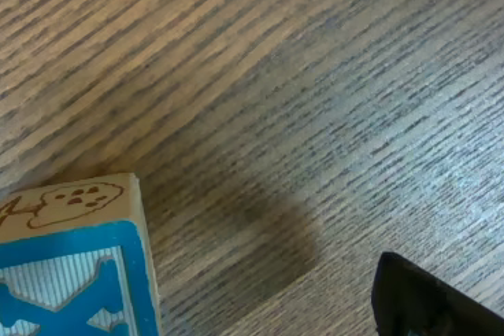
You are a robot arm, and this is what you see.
- left shift needed to align gripper with the blue-marked cube? Format: JSON
- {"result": true}
- In the gripper frame, what's the up/down move from the current aim to the blue-marked cube (mm)? Format: JSON Count up as positive.
- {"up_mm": 21}
- Depth reading at the blue-marked cube (mm)? Format: JSON
- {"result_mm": 68}
